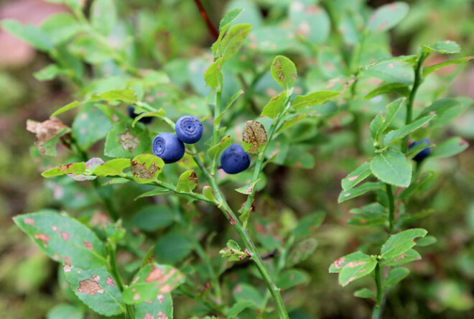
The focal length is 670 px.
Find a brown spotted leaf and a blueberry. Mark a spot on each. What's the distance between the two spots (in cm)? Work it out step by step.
Brown spotted leaf: at (63, 238), depth: about 16.4 cm
Blueberry: at (168, 147), depth: about 15.2 cm
Gap in the image plane: about 3.5 cm
Depth gap = 16.4 - 15.2 = 1.2 cm
Distance = sqrt(gap in the image plane^2 + depth gap^2) = sqrt(3.5^2 + 1.2^2) = 3.7 cm
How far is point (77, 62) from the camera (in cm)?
22.9
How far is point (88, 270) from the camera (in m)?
0.16
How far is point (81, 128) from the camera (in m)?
0.19
